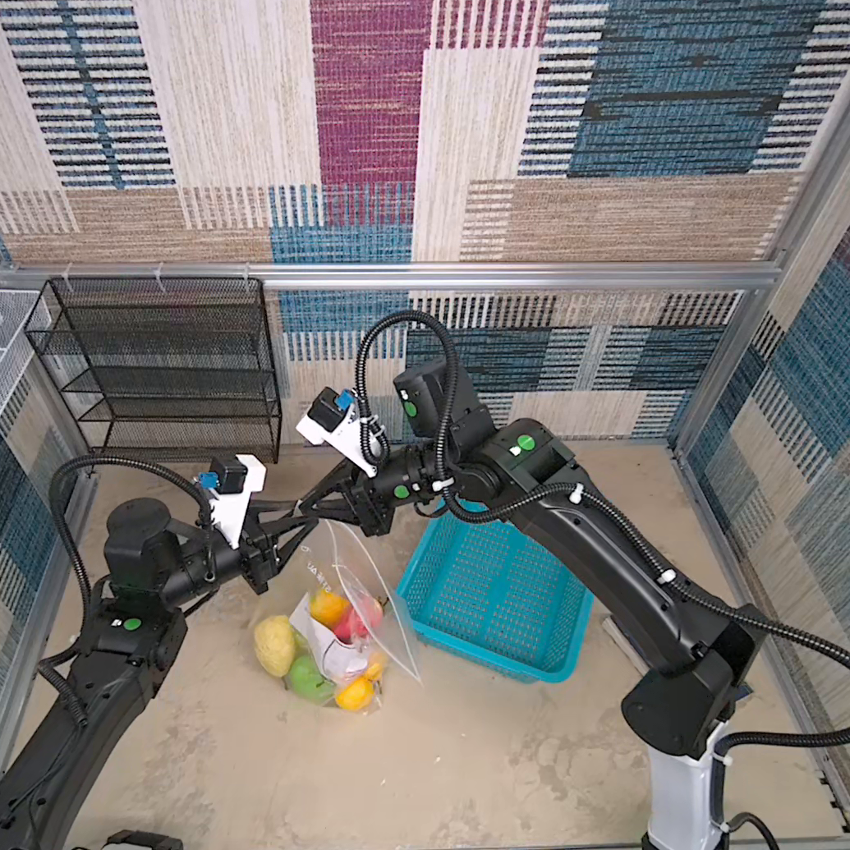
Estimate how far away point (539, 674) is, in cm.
81.8
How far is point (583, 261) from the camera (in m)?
0.967
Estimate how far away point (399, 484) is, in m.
0.618
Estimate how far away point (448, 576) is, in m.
1.047
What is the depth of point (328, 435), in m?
0.611
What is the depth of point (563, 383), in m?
1.167
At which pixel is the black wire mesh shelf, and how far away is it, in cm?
(135, 360), 110.6 cm
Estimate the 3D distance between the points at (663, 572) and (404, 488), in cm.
24.4
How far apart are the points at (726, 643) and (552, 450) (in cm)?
21.8
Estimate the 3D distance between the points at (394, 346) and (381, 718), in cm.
62.1
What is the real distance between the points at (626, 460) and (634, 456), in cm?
2.3
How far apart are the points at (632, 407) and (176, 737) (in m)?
0.999
